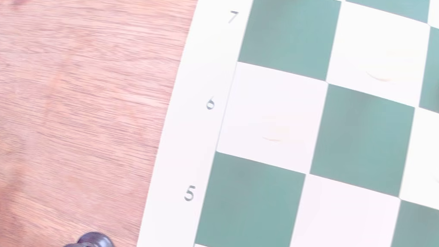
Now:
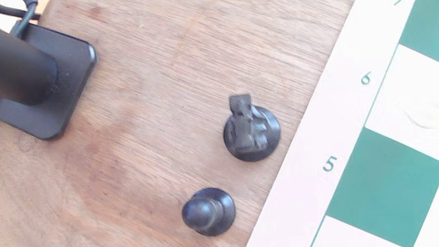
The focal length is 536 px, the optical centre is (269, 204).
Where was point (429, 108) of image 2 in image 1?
[280, 121]
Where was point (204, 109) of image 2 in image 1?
[75, 159]
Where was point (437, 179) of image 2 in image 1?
[298, 191]
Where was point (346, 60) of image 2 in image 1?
[192, 89]
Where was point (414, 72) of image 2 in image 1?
[261, 87]
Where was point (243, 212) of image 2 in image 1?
out of view
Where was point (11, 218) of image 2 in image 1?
out of view
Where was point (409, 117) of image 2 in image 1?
[260, 133]
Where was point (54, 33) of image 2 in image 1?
out of view
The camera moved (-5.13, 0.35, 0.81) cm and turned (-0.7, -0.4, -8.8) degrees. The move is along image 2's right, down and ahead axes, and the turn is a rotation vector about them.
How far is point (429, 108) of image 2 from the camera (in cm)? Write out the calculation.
Same point in image 1: (280, 121)
Lens distortion: too large to triangulate
Depth ≈ 19.6 cm
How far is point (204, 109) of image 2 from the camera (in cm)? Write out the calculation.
Same point in image 1: (75, 159)
Lens distortion: too large to triangulate
Depth ≈ 20.4 cm
